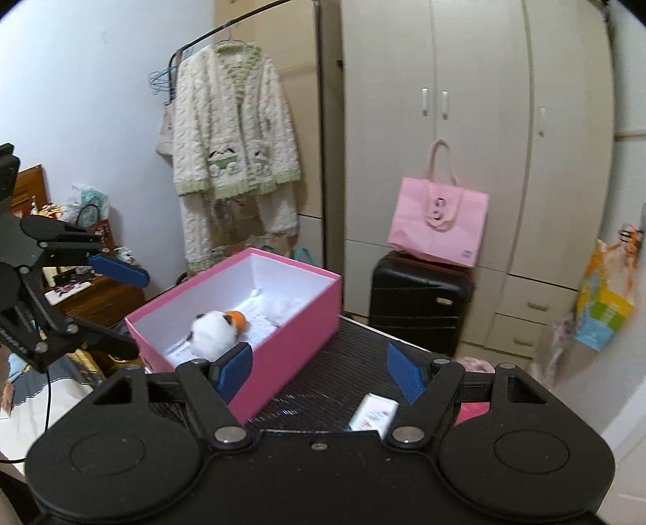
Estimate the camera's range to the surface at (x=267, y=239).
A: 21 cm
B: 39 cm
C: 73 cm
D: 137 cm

D

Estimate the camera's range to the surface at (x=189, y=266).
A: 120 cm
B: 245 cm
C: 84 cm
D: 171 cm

A

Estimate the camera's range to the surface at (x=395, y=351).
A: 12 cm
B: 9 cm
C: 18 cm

A

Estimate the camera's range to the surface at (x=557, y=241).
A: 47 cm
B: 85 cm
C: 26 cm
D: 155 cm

B

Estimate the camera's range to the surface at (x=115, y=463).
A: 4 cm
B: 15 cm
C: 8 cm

A

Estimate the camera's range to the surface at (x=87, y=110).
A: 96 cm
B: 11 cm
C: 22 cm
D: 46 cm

A

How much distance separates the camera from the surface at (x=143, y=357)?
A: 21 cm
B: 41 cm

B

